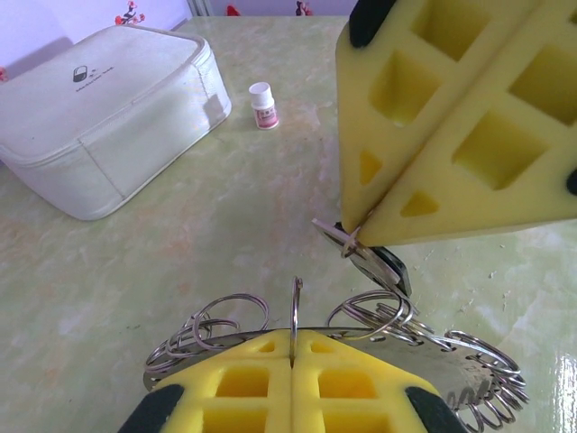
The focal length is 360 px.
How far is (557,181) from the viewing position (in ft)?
0.170

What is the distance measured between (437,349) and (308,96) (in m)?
0.422

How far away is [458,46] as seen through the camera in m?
0.061

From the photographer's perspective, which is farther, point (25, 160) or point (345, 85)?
point (25, 160)

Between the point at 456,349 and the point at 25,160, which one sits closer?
the point at 456,349

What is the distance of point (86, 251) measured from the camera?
1.200 feet

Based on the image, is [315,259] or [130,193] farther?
[130,193]

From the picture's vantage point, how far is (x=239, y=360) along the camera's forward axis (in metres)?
0.073

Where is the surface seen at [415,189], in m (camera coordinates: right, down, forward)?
(0.022, -0.005, 0.063)

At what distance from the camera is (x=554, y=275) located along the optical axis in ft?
0.860

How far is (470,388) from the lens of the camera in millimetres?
117

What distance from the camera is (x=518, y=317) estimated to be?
0.812ft

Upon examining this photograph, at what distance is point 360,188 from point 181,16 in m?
0.852

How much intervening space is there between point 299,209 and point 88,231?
233 mm

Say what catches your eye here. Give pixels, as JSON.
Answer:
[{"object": "keyring", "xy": [469, 363]}, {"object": "small metal key", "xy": [389, 267]}]

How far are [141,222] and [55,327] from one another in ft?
0.410

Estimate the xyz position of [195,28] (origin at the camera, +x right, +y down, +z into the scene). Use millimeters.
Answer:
(-190, -381, 714)

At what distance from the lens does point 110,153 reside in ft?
1.194
